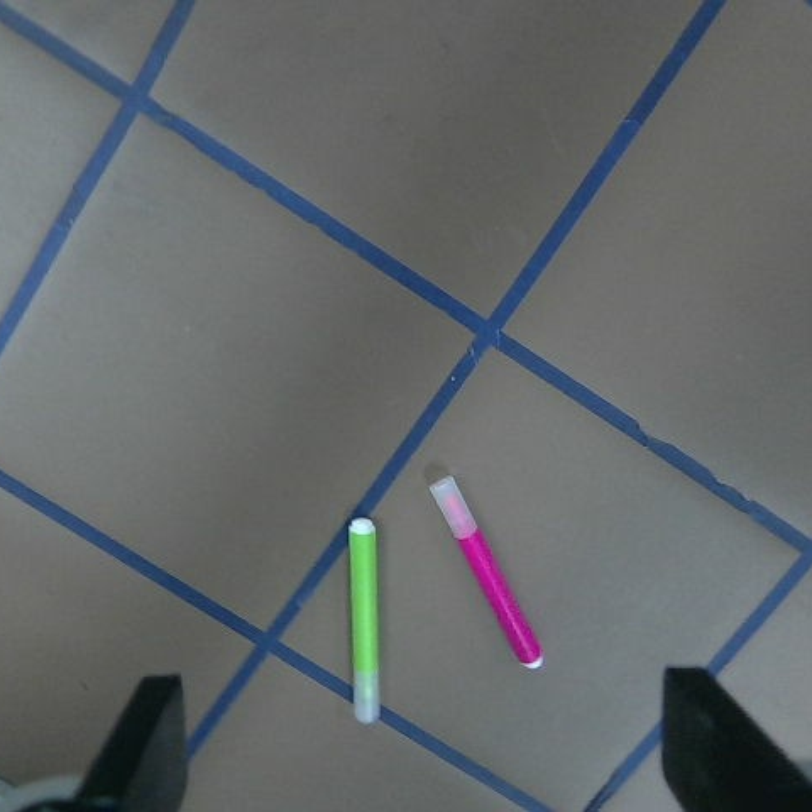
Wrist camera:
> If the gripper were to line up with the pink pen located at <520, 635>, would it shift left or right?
right
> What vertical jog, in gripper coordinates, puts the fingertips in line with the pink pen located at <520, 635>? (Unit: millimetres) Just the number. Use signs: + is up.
-119
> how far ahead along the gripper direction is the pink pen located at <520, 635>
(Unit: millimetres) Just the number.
314
